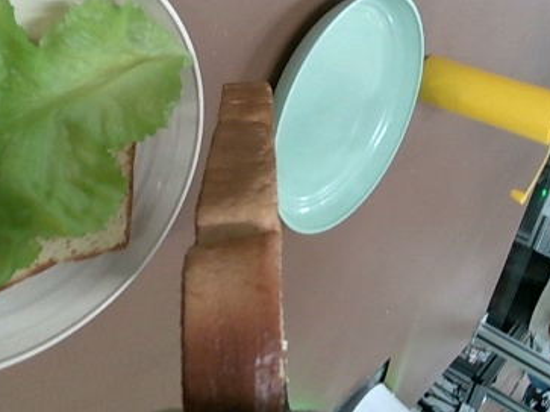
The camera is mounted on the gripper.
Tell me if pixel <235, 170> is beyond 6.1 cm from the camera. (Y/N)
Y
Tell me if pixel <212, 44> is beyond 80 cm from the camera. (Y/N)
N
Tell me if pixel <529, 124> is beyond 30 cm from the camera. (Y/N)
Y
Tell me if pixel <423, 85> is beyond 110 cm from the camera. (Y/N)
N
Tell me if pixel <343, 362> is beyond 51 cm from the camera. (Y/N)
Y
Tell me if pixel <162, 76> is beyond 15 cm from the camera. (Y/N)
Y
